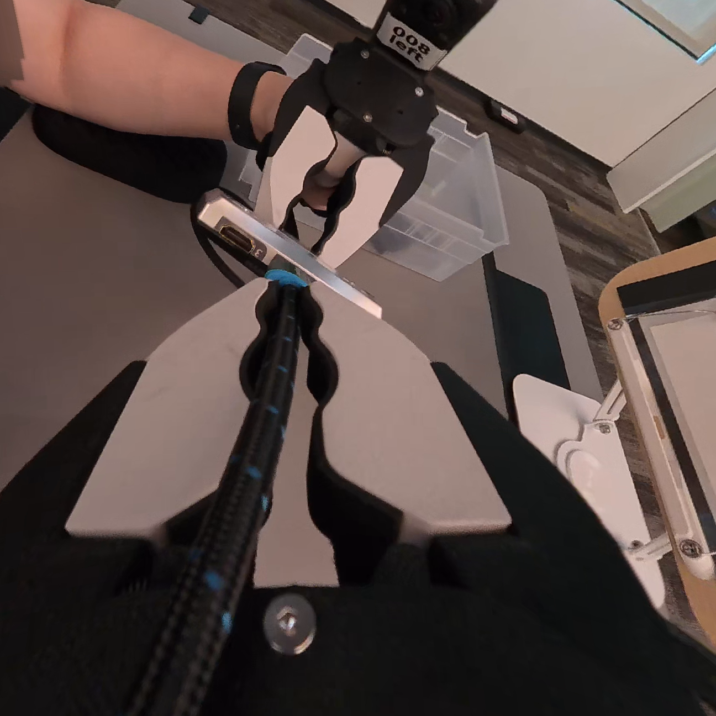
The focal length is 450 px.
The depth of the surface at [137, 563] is 0.06 m.
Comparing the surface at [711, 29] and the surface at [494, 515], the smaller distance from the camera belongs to the surface at [494, 515].
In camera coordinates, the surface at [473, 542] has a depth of 0.07 m.
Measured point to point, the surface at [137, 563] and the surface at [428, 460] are 0.05 m apart.
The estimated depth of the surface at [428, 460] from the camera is 0.08 m.
